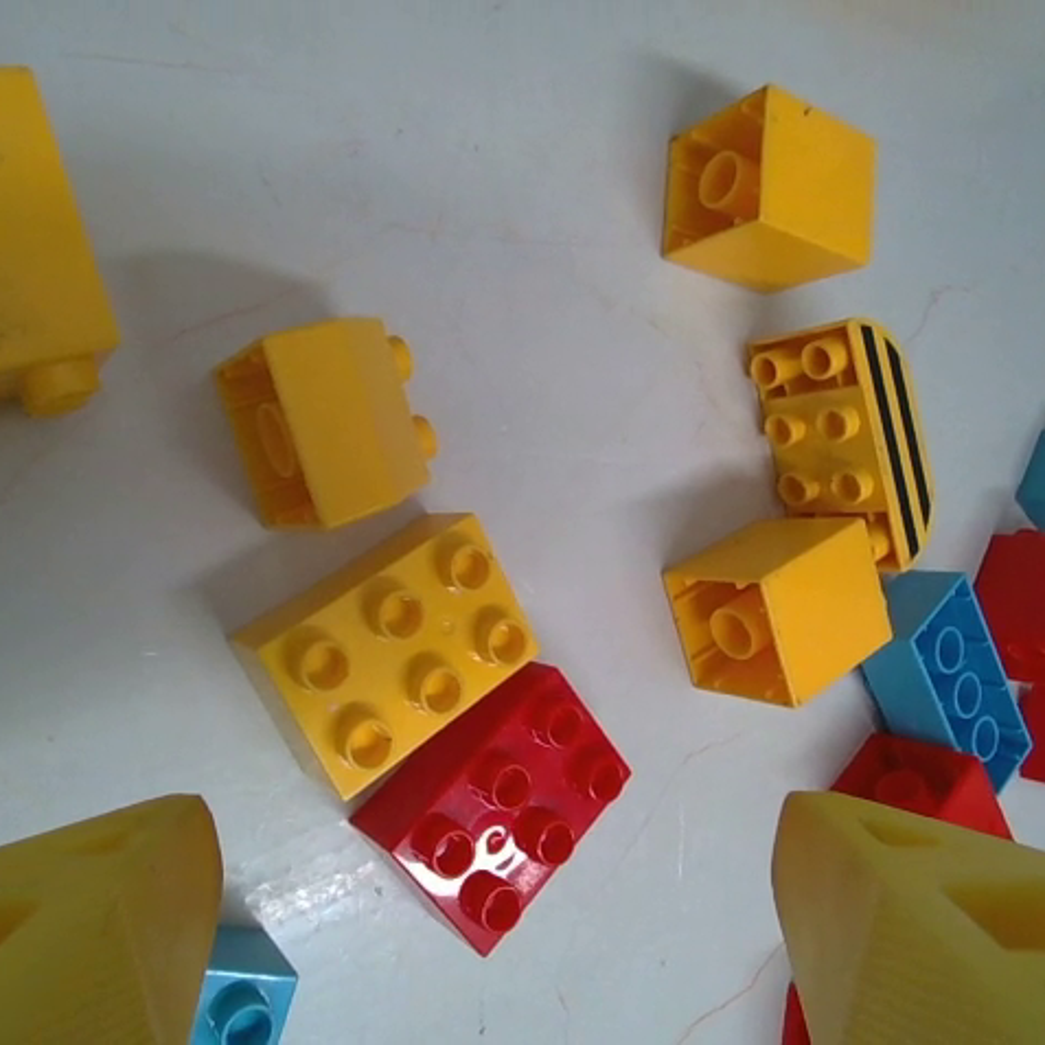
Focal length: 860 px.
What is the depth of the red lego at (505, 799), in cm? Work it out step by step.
Physical size ≈ 4.5 cm
Edge pixels: (418, 885), (591, 716)
Apparent size = √((591 − 418)² + (885 − 716)²) = 242 px
Depth = focal length × physical size / apparent size = 860 × 4.5 / 242 = 16.0 cm
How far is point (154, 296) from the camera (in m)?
0.15
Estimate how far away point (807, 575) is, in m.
0.19
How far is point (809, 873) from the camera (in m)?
0.09
